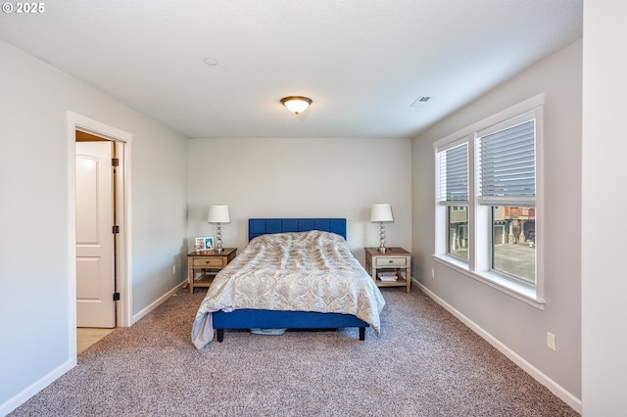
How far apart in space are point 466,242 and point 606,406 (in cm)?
285

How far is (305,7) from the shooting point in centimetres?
159

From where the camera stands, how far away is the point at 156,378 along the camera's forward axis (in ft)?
7.46

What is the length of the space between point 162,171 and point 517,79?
13.5 feet

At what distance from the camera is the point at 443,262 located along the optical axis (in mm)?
3732

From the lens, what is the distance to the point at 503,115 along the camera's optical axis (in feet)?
8.39

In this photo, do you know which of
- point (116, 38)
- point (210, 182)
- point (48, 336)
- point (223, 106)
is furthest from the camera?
point (210, 182)

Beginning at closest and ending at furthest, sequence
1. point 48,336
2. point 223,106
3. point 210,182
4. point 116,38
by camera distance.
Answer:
point 116,38
point 48,336
point 223,106
point 210,182

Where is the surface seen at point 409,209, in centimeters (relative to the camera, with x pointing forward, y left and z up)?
(499, -164, -3)

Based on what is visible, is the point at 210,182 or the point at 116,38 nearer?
the point at 116,38

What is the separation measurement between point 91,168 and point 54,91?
1.10 meters

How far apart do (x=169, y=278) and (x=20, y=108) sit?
2817mm

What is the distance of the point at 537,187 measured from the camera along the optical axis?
2189mm

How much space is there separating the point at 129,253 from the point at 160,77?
1934 mm

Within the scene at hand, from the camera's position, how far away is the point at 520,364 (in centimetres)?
236

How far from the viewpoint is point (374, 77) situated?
98.7 inches

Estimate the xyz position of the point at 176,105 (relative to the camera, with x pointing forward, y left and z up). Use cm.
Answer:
(323, 151, 114)

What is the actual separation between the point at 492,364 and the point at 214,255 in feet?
11.5

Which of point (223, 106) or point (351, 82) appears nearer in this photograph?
point (351, 82)

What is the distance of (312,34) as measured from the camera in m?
1.85

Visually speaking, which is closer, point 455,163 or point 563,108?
point 563,108

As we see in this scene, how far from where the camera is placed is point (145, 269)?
3594 mm

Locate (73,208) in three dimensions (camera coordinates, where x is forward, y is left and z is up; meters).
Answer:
(2.43, 1.99, 0.00)
